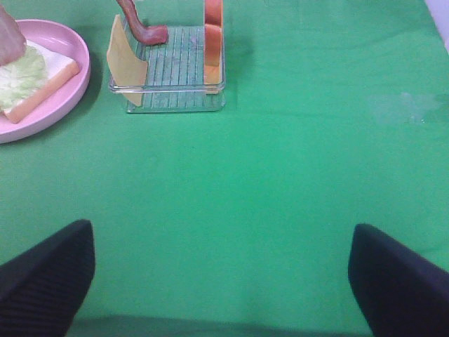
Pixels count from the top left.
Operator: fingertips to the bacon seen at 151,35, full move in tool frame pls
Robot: left: 3.7 inches / up: 2.1 inches / forward: 16.6 inches
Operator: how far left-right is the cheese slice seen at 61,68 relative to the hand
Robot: left: 7.7 inches
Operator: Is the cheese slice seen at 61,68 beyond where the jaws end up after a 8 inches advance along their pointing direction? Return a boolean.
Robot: true
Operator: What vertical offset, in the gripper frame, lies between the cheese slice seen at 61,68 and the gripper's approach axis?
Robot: up: 0.7 inches
